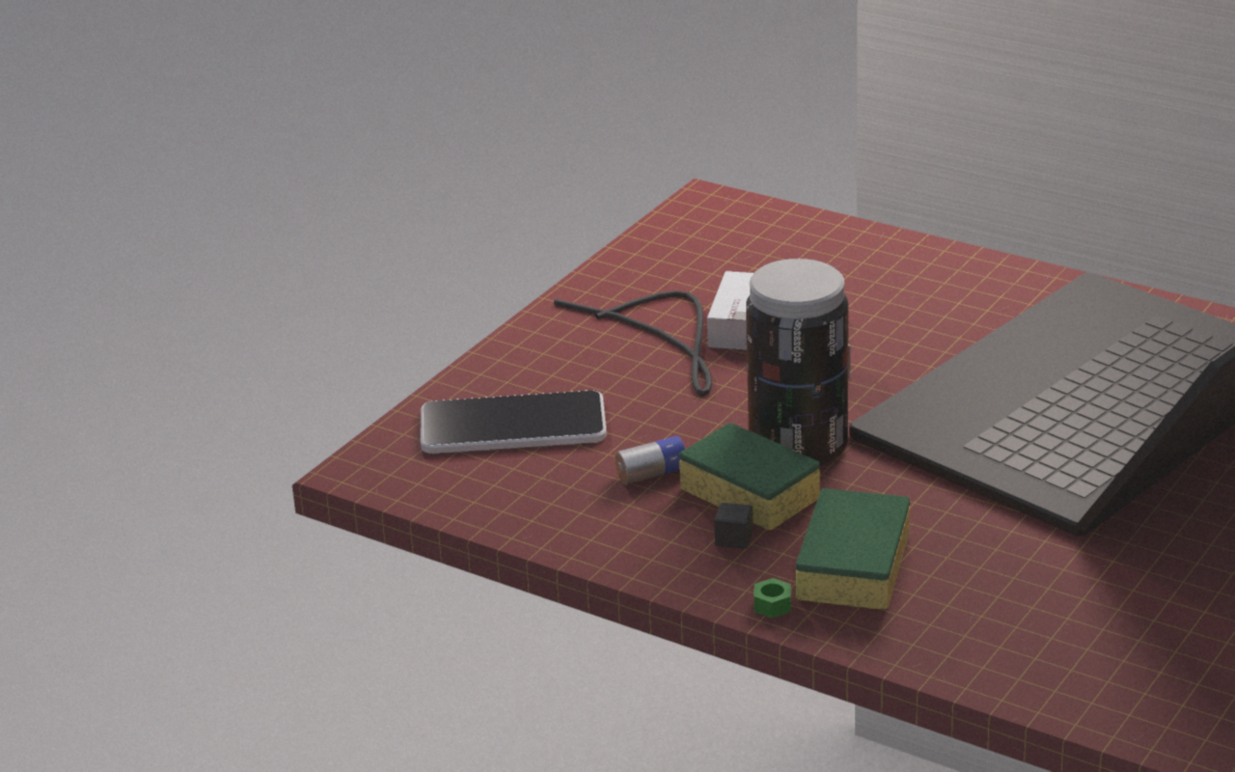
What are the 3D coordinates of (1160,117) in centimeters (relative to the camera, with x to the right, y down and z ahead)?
(52.9, -26.2, 251.3)

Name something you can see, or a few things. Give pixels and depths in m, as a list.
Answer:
- laptop (1068, 403): 2.013 m
- cube (733, 525): 1.875 m

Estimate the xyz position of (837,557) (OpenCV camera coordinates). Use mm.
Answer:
(155, 121, 1814)

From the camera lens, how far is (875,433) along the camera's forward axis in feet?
6.528

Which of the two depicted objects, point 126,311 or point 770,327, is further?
point 126,311

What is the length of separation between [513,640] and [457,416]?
1317mm

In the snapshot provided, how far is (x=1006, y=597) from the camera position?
1.818 metres

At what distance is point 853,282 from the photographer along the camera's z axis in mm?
2225

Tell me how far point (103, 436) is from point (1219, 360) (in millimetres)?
2387

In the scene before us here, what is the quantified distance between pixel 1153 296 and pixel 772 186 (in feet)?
7.503

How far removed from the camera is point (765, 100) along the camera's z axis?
472.3 cm

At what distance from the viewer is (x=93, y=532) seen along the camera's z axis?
358.9 centimetres

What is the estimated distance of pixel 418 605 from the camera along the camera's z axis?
3.403 metres

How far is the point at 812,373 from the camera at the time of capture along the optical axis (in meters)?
1.925

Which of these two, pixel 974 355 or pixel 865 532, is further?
pixel 974 355

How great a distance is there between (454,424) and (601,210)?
235.8 cm

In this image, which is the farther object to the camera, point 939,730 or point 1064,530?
point 1064,530

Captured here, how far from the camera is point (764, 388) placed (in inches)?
76.46
